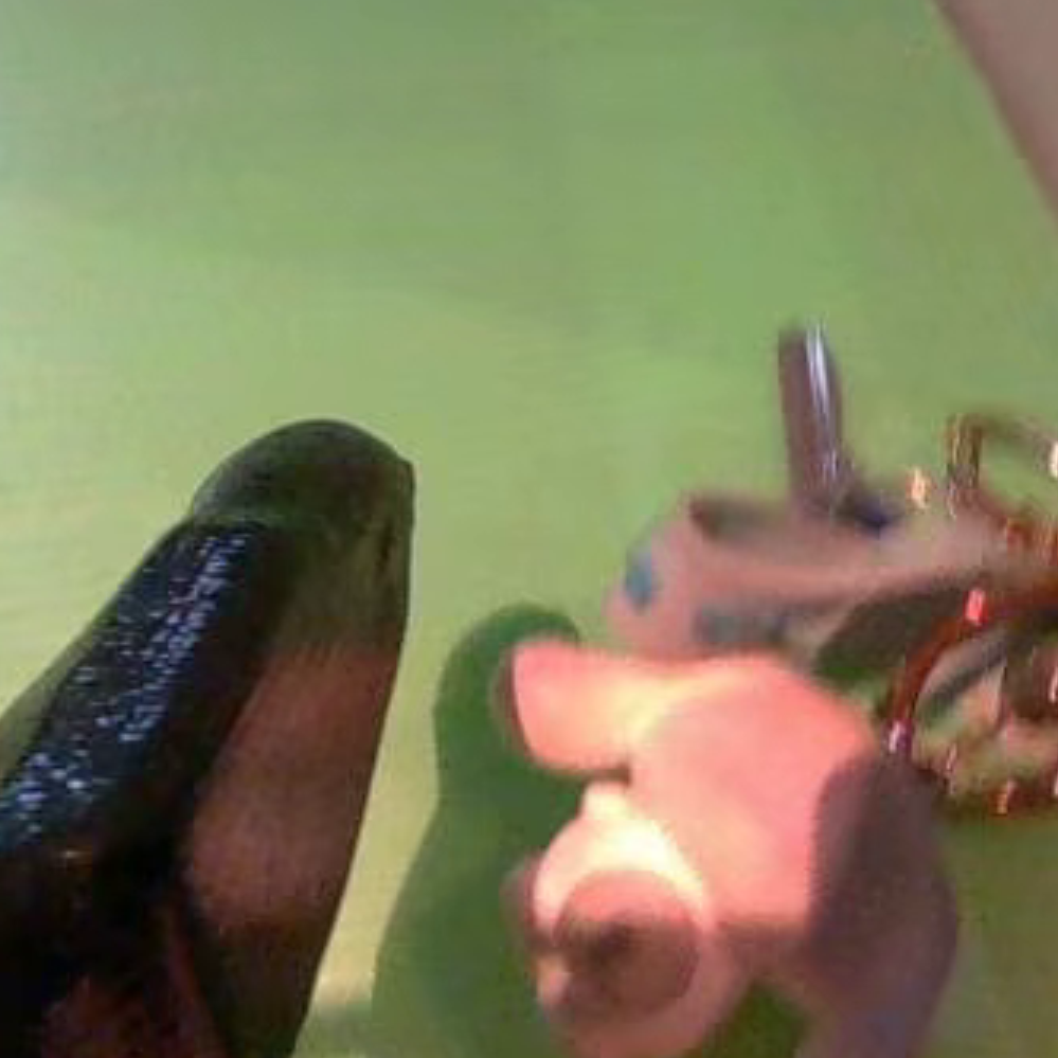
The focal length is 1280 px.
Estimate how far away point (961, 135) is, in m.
0.218
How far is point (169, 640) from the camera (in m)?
0.067
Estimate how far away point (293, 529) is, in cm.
7.9
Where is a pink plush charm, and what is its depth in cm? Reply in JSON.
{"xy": [748, 843], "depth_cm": 10.3}
